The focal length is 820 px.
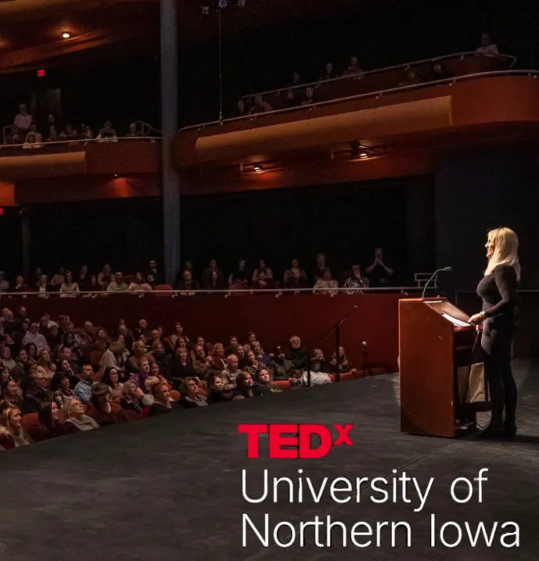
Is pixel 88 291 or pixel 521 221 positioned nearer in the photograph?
pixel 521 221

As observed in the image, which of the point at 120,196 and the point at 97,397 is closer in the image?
the point at 97,397

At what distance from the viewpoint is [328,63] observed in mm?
14484

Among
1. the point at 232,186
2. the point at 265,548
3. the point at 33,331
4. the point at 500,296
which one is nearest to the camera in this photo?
the point at 265,548

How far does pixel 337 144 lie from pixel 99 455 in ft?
30.1

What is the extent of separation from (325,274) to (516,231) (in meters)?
2.84

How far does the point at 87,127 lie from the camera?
1678cm

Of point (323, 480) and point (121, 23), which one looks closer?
point (323, 480)

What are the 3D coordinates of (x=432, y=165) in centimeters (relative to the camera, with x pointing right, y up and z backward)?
(265, 187, -1333)

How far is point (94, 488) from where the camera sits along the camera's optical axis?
11.8ft

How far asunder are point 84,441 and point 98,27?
45.8 ft

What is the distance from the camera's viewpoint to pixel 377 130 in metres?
12.1

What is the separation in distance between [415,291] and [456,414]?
6.93m

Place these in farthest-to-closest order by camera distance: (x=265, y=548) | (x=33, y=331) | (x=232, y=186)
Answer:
(x=232, y=186) → (x=33, y=331) → (x=265, y=548)

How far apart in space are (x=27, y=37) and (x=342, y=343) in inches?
404

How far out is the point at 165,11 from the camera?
15359 millimetres

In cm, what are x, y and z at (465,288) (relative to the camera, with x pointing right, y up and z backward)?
(293, -12, -1225)

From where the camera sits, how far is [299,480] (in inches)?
144

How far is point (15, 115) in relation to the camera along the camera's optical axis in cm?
2059

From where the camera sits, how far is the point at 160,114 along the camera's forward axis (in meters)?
18.4

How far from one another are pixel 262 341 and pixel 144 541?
31.3 ft

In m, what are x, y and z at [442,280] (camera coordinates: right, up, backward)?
(2.60, -0.01, -12.32)

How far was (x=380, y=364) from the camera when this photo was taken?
11.5m
